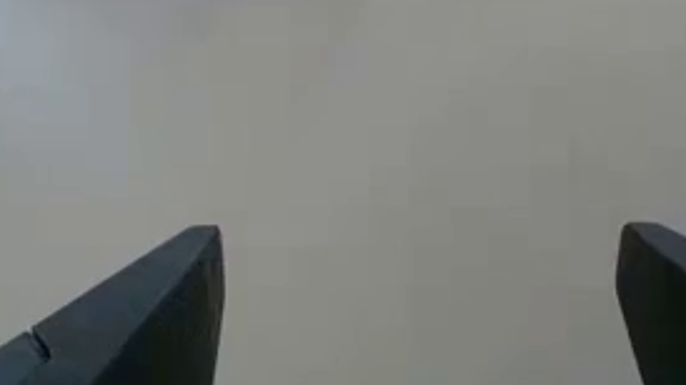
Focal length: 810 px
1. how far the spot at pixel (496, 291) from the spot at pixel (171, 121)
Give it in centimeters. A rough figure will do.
14 cm
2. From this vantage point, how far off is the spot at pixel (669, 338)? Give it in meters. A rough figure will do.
0.09 m
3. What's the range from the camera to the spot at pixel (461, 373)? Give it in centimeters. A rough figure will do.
18 cm
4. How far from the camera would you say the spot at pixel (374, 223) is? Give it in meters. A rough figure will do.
0.21 m
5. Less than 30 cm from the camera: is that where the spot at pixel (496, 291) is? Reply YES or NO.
YES
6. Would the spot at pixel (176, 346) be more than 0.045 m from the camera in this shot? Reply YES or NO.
YES
